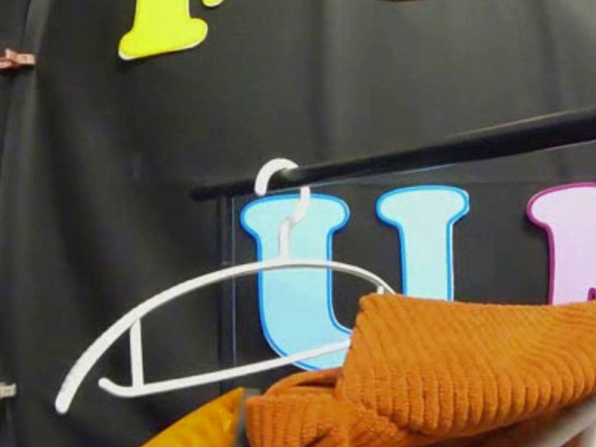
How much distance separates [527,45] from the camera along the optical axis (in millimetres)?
627

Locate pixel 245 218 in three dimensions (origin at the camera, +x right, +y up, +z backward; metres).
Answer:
(-0.076, 0.007, -0.720)

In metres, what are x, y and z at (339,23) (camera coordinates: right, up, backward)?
(0.069, 0.349, -0.707)

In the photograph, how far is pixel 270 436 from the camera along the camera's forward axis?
10.9cm

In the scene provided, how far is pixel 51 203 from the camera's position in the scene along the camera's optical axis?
0.849 m

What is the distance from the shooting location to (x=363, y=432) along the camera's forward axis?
0.115m

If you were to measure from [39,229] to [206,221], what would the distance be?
1.177 ft

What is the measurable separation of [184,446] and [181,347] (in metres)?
0.687

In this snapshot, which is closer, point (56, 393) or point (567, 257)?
point (567, 257)

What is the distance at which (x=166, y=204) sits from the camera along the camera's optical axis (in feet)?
2.535

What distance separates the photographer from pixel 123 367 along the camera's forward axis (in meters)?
0.785

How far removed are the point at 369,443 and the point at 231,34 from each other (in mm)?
778

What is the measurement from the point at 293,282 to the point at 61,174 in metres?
0.497

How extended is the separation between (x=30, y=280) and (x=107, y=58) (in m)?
0.503

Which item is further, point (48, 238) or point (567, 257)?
point (48, 238)

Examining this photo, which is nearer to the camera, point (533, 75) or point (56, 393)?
point (533, 75)

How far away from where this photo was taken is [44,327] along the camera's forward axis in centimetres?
82.1

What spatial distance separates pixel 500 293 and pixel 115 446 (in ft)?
2.294

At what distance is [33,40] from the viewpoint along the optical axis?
90.9cm

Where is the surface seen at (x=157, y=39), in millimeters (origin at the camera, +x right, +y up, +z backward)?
(-249, 366, -793)

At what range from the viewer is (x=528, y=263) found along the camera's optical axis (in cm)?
61.9
